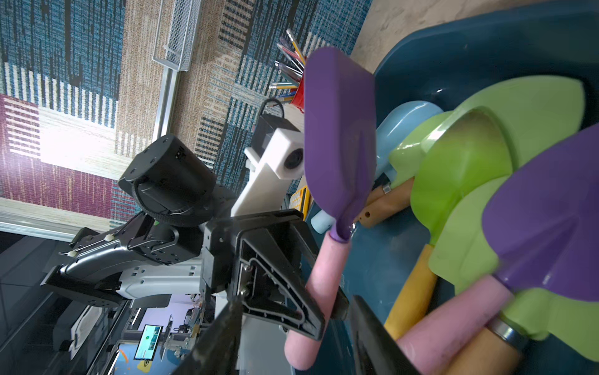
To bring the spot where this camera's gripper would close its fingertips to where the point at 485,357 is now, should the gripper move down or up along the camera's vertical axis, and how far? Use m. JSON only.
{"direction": "down", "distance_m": 0.049}

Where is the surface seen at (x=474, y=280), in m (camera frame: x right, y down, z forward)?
(0.135, 0.066, 0.158)

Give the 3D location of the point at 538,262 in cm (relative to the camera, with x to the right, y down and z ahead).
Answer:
(14.9, 4.3, 12.8)

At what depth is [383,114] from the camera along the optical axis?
0.865 feet

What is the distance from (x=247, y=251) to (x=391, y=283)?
17.0 cm

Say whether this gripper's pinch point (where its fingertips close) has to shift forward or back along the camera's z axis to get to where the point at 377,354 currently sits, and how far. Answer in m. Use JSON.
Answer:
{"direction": "back", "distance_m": 0.032}

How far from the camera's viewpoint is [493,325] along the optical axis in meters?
0.135

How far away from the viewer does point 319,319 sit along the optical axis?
0.134 meters

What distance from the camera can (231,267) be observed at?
0.180 meters

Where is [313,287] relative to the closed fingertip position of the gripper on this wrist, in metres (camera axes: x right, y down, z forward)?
(0.012, 0.014, 0.050)

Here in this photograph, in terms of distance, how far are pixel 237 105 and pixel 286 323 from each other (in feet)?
1.826

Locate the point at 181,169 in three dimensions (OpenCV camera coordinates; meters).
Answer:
(-0.105, -0.014, 0.193)

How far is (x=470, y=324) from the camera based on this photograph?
13.3 centimetres

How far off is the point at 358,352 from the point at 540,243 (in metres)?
0.140

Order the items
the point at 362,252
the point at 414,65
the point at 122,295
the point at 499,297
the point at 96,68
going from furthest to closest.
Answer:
1. the point at 96,68
2. the point at 122,295
3. the point at 362,252
4. the point at 414,65
5. the point at 499,297

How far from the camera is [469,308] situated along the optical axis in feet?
0.445

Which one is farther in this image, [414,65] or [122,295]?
[122,295]

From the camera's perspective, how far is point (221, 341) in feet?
0.223

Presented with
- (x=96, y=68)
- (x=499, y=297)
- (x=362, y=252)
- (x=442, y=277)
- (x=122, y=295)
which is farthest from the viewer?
(x=96, y=68)

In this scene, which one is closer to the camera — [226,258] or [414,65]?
[226,258]

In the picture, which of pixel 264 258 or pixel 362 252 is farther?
pixel 362 252

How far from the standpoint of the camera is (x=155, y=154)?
0.189 m

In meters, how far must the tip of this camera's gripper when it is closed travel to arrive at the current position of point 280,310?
0.072

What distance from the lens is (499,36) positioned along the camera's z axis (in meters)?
0.134

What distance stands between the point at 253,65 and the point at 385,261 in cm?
53.4

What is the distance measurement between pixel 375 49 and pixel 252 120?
35.5cm

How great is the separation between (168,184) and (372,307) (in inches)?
10.09
